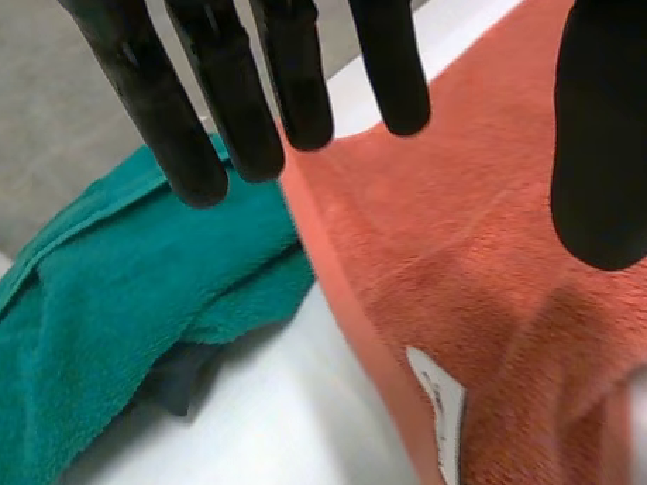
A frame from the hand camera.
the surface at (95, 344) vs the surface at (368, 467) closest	the surface at (368, 467)
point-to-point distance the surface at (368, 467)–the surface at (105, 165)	567 mm
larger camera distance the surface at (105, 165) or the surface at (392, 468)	the surface at (105, 165)
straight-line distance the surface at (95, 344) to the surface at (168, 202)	102 mm
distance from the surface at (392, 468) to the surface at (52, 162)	592 mm
